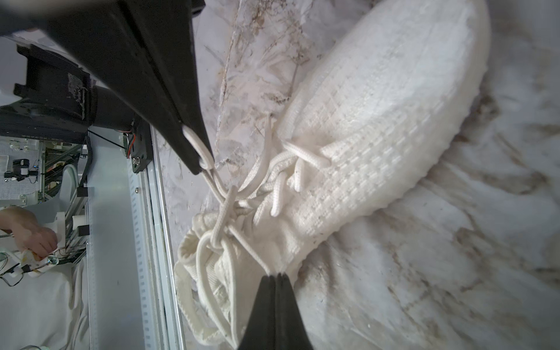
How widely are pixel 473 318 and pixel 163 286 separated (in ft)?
1.134

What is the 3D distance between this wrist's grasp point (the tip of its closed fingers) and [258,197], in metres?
0.044

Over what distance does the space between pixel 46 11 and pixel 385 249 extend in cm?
17.1

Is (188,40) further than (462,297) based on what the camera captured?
No

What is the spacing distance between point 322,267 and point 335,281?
0.49 inches

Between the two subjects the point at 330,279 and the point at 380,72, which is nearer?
the point at 380,72

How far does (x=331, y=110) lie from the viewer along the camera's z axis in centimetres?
10.7

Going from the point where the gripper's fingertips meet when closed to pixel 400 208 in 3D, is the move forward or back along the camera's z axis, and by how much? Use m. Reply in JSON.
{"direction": "forward", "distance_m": 0.021}

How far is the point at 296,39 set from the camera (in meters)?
0.164

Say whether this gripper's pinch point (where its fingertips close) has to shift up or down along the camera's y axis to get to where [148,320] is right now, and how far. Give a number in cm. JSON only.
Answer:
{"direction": "down", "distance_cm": 17.4}

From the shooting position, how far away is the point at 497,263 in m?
0.092

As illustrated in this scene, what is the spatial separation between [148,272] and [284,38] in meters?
0.376

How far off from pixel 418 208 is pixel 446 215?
0.012 metres

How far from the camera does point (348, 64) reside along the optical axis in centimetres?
10.5

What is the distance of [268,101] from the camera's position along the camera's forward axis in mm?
181

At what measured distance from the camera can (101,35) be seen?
2.48 inches

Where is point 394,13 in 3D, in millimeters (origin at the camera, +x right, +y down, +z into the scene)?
(56, -70, 92)

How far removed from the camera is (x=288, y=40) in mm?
169

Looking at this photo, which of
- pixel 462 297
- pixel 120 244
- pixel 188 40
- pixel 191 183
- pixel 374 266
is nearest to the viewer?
pixel 188 40

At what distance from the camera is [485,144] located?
0.314ft

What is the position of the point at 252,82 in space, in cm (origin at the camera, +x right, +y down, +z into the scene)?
(-2.3, -8.4, 19.4)

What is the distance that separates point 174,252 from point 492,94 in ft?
1.116

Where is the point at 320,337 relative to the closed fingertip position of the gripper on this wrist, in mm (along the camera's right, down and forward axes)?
(32, 61, 48)

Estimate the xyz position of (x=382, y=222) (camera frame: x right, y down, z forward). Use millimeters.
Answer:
(66, 28, 122)

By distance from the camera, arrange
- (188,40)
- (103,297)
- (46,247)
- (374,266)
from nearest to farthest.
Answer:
(188,40) < (374,266) < (103,297) < (46,247)

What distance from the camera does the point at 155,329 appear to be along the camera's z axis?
0.305m
